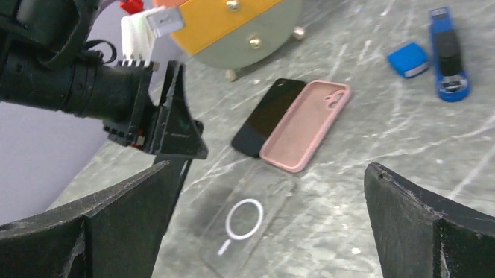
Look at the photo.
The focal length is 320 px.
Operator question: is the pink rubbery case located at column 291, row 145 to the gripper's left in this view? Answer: no
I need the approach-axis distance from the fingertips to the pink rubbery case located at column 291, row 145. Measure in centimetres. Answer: Estimated 19.2 centimetres.
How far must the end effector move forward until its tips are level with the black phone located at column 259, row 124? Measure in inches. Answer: Estimated 9.8 inches.
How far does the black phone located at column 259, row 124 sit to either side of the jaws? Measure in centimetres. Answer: For the black phone located at column 259, row 124: 3.1 centimetres left.
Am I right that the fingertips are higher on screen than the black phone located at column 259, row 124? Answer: No.
